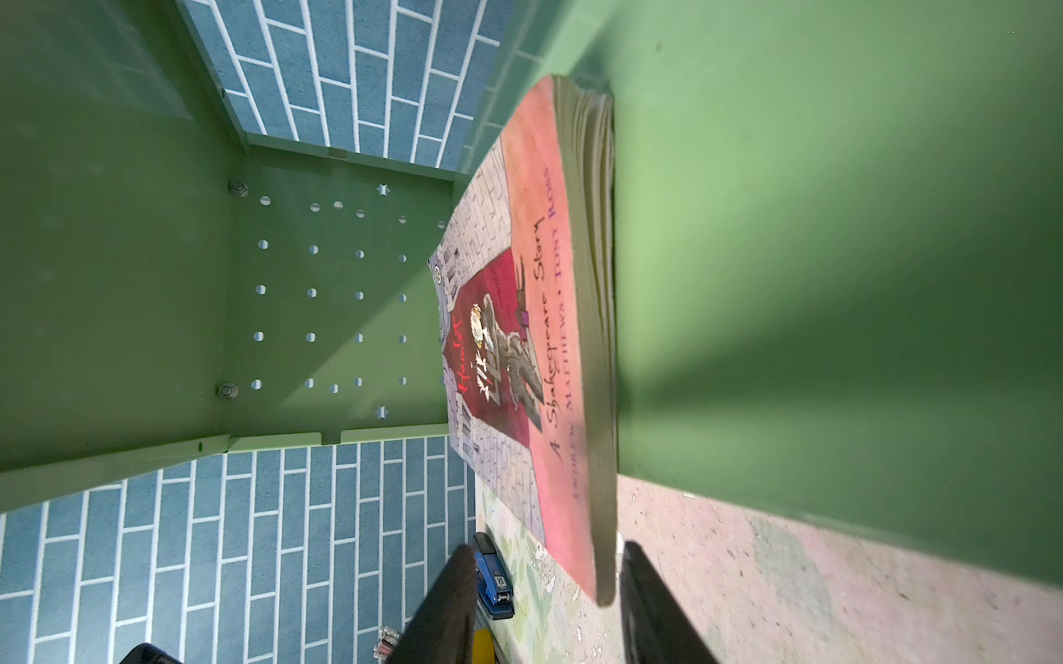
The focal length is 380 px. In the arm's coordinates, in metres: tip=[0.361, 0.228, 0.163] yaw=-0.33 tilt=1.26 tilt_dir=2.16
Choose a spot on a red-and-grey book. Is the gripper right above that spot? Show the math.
Red-and-grey book: at (534, 345)
Where the gripper would land: (583, 554)
Gap right in the image: about -0.021 m
Gap up in the image: about 0.055 m
Image right, in the arm's axes = (cos(yaw), sin(yaw)) = (cos(-0.33), sin(-0.33)) = (0.946, -0.324)
Image up, in the arm's axes = (-sin(yaw), cos(yaw)) = (0.324, 0.946)
Move = gap right * image right + gap up * image up = -0.021 * (0.946, -0.324) + 0.055 * (0.324, 0.946) = (-0.002, 0.059) m
New position = tip + move = (0.361, 0.228) + (-0.002, 0.059) = (0.359, 0.287) m
Length of the move = sqrt((-0.002)^2 + 0.059^2) = 0.059 m
Lined up (within 0.02 m)? 0.059 >= 0.02, so no
